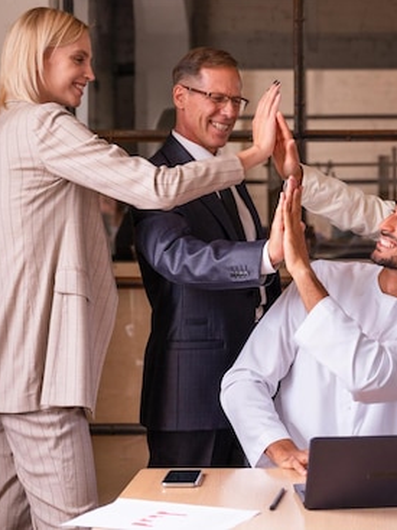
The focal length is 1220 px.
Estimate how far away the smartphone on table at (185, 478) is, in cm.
232.4
